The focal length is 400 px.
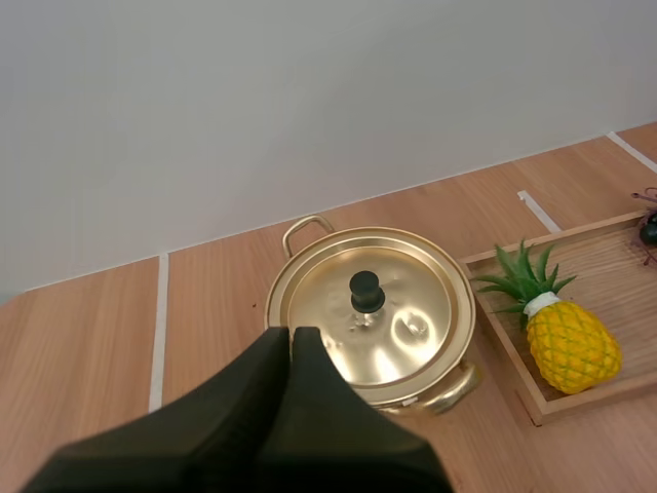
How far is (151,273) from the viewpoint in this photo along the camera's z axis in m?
0.49

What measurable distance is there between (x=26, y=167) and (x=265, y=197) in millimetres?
236

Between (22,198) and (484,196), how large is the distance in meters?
0.51

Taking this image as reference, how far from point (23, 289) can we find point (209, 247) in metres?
0.23

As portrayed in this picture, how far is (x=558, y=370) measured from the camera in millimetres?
292

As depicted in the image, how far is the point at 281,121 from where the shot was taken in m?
0.41

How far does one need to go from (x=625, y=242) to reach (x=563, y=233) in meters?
0.06

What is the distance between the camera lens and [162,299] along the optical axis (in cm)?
46.4

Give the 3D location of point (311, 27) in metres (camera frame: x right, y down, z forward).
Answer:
(-0.021, -0.193, 0.352)

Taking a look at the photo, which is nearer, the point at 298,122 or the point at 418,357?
the point at 418,357

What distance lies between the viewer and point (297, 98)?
39.8 cm

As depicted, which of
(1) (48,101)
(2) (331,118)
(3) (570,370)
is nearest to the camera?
(3) (570,370)

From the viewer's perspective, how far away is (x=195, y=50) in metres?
0.34

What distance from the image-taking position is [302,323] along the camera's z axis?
13.01 inches

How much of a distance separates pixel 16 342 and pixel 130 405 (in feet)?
0.61

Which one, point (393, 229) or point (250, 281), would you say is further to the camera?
point (250, 281)

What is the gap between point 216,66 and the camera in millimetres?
355

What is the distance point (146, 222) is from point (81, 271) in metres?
0.12

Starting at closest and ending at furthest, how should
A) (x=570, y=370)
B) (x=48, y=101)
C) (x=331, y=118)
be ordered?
(x=570, y=370) < (x=48, y=101) < (x=331, y=118)

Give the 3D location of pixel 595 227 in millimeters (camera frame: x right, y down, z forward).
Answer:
(268, -18, 407)

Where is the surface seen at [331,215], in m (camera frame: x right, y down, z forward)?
(-0.006, -0.039, 0.514)

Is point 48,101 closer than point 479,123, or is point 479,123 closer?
point 48,101

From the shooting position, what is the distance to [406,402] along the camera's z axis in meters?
0.27
